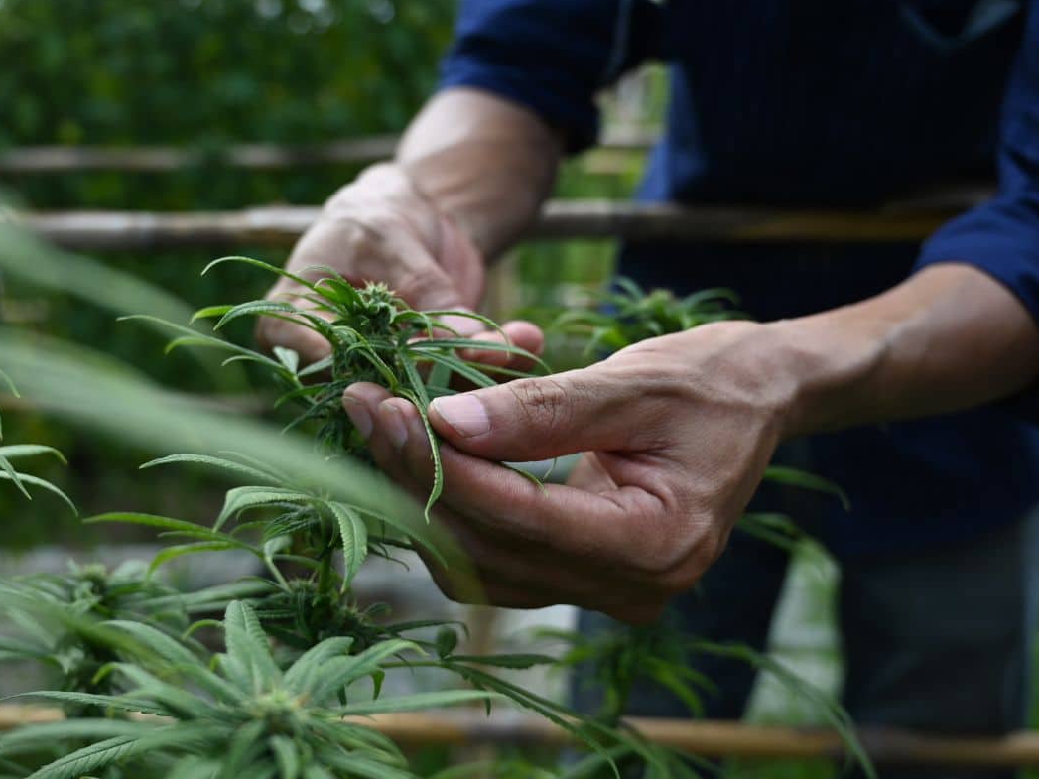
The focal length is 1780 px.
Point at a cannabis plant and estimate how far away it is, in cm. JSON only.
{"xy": [359, 353], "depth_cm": 57.8}
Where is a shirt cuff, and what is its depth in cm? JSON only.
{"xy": [528, 97], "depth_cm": 95.4}
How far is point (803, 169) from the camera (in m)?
0.996
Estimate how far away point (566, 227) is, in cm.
108.9
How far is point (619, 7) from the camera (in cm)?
98.0
